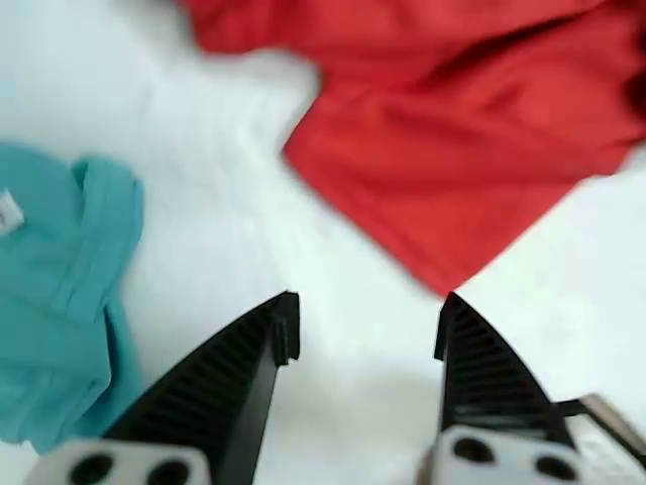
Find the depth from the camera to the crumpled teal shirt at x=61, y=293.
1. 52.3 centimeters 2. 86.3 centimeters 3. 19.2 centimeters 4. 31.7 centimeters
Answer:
3
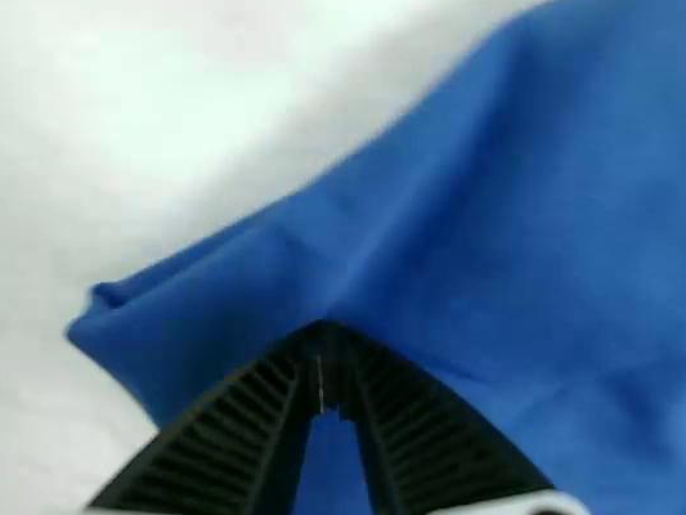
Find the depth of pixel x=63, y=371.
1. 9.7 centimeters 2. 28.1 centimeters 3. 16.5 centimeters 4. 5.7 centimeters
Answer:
3
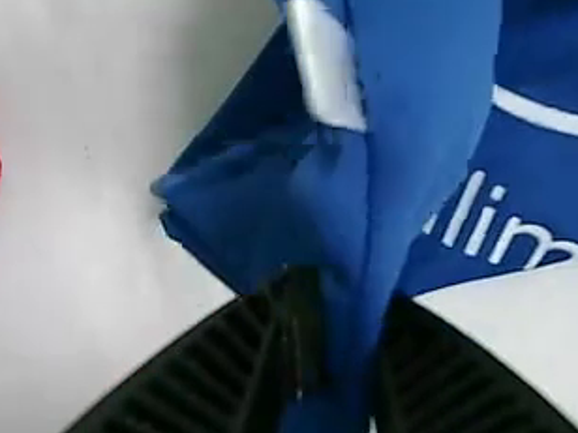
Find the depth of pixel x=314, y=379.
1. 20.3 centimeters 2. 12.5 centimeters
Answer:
2
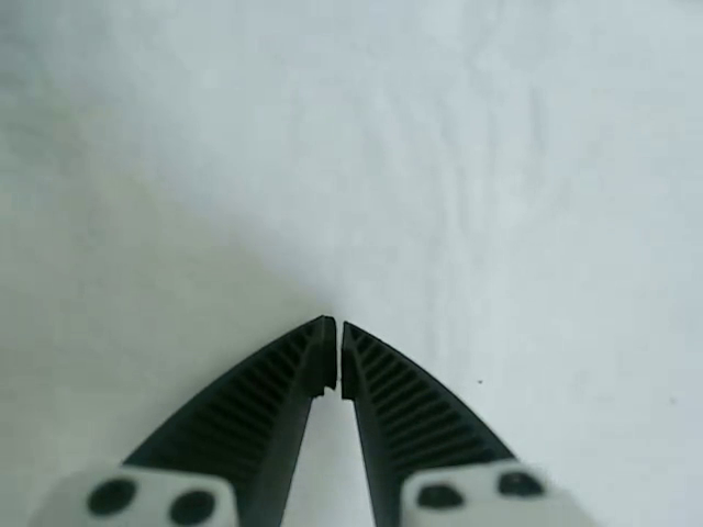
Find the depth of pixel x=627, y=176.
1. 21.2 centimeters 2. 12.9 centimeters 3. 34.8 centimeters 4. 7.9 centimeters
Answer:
2
